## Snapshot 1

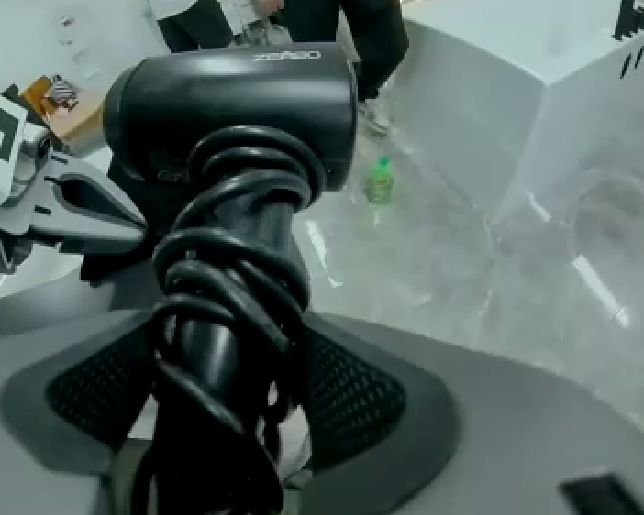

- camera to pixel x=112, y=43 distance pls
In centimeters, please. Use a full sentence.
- Pixel x=112, y=43 lies at roughly 190 centimeters from the camera.
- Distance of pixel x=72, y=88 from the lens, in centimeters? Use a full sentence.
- From the viewpoint of this photo, pixel x=72, y=88 is 199 centimeters away.
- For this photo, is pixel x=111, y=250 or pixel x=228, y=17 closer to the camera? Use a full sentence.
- Looking at pixel x=111, y=250 and pixel x=228, y=17, what sits nearer the lens is pixel x=111, y=250.
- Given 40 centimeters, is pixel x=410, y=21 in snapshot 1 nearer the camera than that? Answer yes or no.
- no
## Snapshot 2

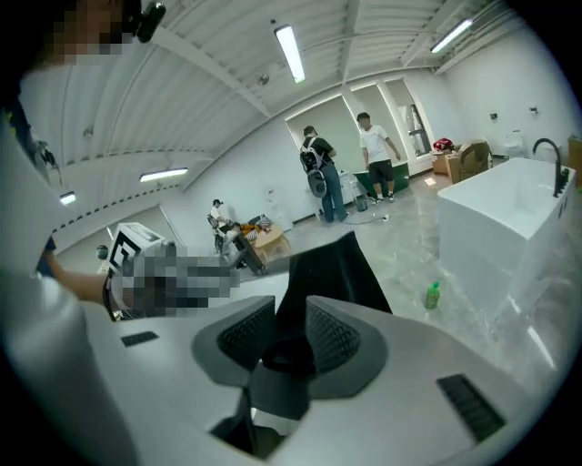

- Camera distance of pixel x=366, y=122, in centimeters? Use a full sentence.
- The distance from the camera to pixel x=366, y=122 comes out to 186 centimeters.
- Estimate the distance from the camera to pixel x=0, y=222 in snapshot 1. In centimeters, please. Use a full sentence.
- The image puts pixel x=0, y=222 in snapshot 1 at a depth of 10 centimeters.
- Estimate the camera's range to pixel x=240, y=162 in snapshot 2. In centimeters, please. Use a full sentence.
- By my estimate, pixel x=240, y=162 in snapshot 2 is 352 centimeters from the camera.
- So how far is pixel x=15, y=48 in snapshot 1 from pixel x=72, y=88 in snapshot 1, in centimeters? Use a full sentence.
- Pixel x=15, y=48 in snapshot 1 and pixel x=72, y=88 in snapshot 1 sit about 94 centimeters from each other.
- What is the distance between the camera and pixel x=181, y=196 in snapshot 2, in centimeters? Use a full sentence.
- The distance between the lens and pixel x=181, y=196 in snapshot 2 is 408 centimeters.
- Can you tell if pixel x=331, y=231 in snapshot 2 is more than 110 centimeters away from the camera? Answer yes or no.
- yes
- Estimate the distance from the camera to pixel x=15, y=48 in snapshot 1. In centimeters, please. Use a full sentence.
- Seen from the camera, pixel x=15, y=48 in snapshot 1 lies at a depth of 124 centimeters.
